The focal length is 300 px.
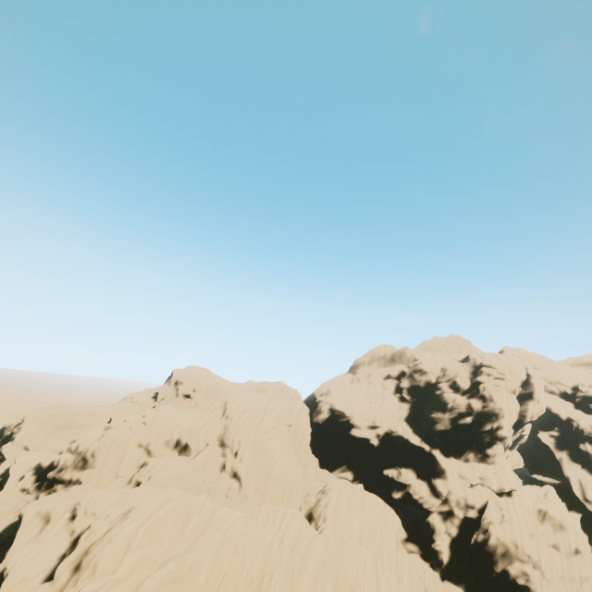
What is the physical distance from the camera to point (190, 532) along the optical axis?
2764 cm

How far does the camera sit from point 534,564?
38594 mm

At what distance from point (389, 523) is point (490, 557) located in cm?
1286

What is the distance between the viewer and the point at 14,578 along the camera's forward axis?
24.2 m

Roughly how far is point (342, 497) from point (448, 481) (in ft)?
55.8

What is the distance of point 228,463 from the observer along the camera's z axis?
139 feet

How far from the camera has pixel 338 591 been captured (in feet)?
102

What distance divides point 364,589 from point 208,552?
17744 mm

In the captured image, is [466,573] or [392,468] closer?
[466,573]

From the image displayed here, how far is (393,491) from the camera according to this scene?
48.8 m

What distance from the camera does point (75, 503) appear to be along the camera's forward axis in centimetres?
3167

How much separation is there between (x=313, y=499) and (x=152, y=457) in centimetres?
2422

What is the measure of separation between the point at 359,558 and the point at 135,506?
25499mm

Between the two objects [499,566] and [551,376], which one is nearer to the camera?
[499,566]

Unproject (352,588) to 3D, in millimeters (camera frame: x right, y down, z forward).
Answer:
(6033, 31047, 31391)

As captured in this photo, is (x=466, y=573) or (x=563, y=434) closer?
(x=466, y=573)

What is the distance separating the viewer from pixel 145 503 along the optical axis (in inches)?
1040

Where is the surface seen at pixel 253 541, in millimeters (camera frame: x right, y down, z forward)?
(-4179, 24385, 29391)

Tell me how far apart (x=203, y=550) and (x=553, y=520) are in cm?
4884

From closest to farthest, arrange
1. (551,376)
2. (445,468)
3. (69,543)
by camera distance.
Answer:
(69,543) → (445,468) → (551,376)

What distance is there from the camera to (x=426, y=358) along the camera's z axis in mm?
64500

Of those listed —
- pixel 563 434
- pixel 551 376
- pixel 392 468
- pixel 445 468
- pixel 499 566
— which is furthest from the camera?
pixel 551 376

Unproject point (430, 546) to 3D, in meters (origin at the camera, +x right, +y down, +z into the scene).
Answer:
(19.27, 35.82, 42.38)
